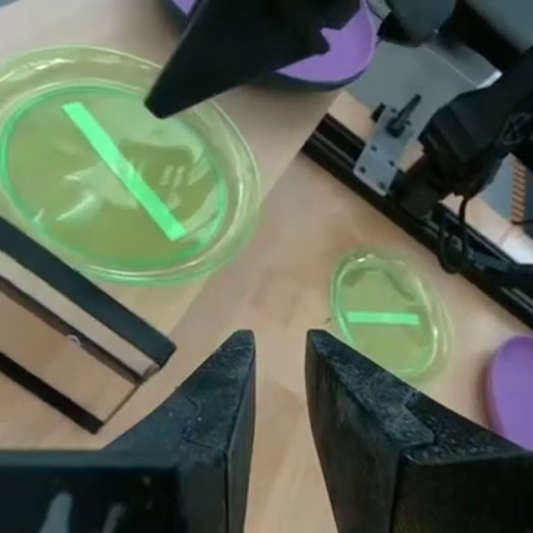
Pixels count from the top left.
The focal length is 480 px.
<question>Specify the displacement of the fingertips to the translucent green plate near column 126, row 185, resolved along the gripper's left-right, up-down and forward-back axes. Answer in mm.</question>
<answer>Should be 74 millimetres left, 11 millimetres up and 161 millimetres forward.</answer>
